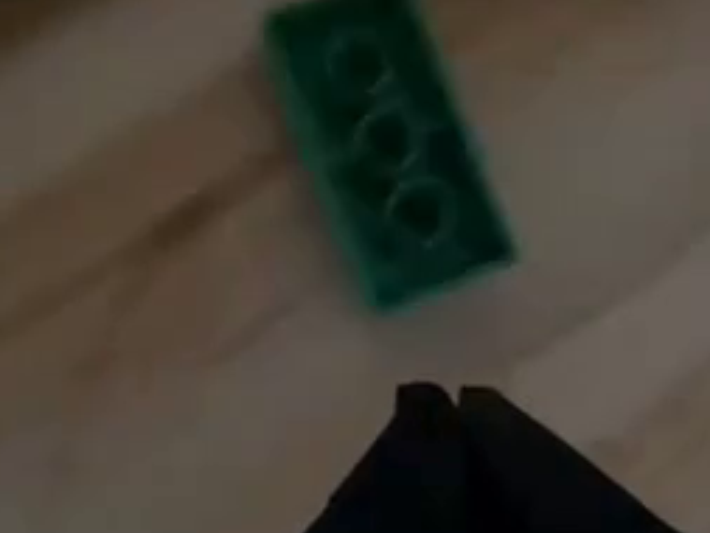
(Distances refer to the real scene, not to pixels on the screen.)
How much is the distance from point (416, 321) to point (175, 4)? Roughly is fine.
around 9 cm
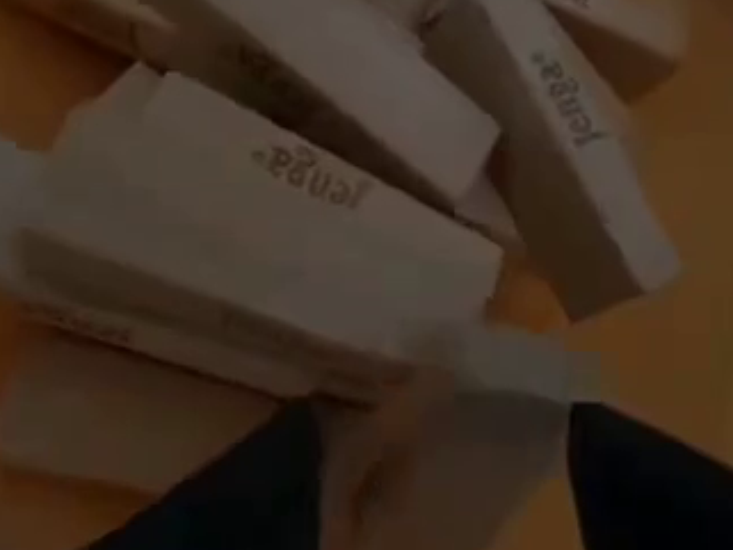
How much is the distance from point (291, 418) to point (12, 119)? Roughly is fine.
around 11 cm
